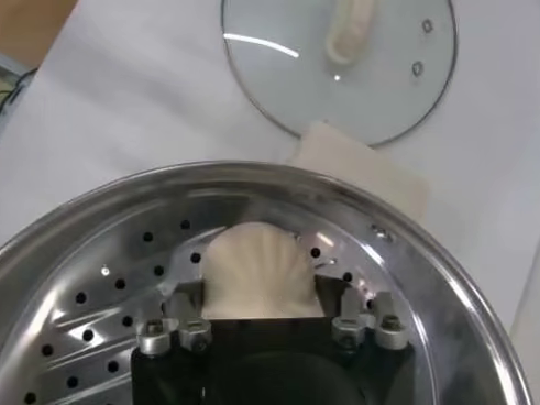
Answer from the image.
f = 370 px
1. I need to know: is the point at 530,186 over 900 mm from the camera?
no
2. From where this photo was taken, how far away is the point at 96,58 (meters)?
0.379 m
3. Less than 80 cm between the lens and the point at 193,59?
yes
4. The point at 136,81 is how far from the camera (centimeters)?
38.3 cm
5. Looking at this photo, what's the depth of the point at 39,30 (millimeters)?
997 mm
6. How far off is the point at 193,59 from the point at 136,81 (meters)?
0.065 m
